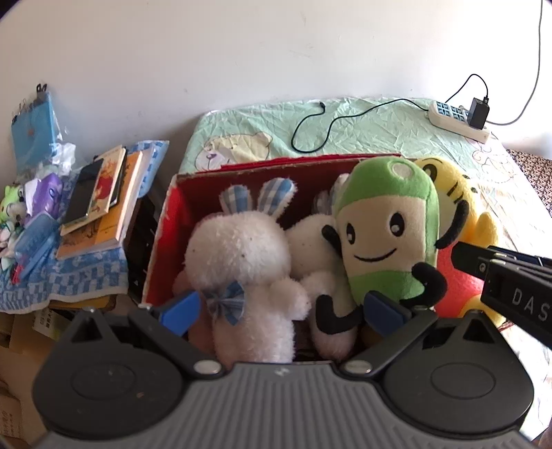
How far off is the white bunny @ (x=242, y=252) from whoever took this picture (inches)? No need to be exact. Format: JSON
=> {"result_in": 6}
Of the green smiling plush @ (x=386, y=235) and the red box @ (x=166, y=235), which lies nearer to the camera? Format: JSON
=> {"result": "green smiling plush"}
Can you tell how far pixel (x=272, y=105) is from the camera (inches)? No need to be exact. Format: JSON
=> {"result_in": 23}
Find the difference in distance from the camera, pixel (x=91, y=100) versus pixel (x=89, y=324). (Unit: inches) No need to be exact. Format: JSON
=> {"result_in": 16}
Q: distance between the green smiling plush @ (x=386, y=235) and the white bunny @ (x=242, y=252) (inches)? No need to be exact. Format: JSON
=> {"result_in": 4}
Is the red belly @ (x=455, y=278) nearer to the camera than pixel (x=227, y=143), or the other way round? Format: JSON
=> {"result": "red belly @ (x=455, y=278)"}
Which is farther away in this picture, pixel (x=479, y=152) or pixel (x=326, y=277)? Format: JSON
=> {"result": "pixel (x=479, y=152)"}
Give me the range from the camera to pixel (x=454, y=125). (Unit: inches) No need to be exact. Format: JSON
=> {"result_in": 19}
